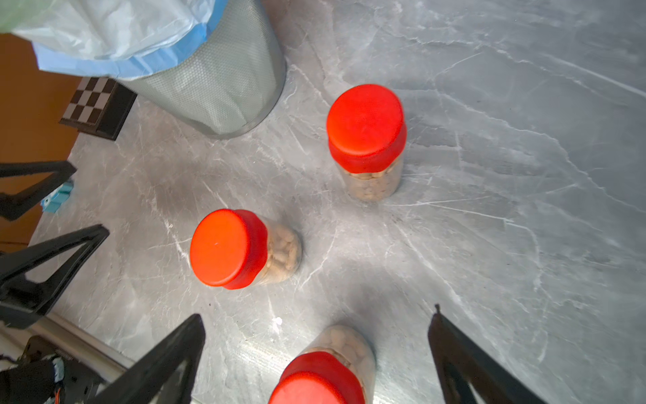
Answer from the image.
Question: Tell me how wide the red lid located at (229,236) is. I need it in metres. Number only.
Answer: 0.072

Question: What is the depth value of the jar located at (328,375)? I need it in metres. Number only.
Answer: 0.156

Question: depth of the red lid located at (229,236)
I need it in metres. Number only.
Answer: 0.204

